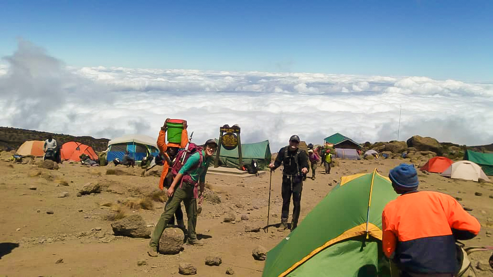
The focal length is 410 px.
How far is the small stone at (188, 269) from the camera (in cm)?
589.8
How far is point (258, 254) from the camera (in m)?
6.84
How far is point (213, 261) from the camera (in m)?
6.37
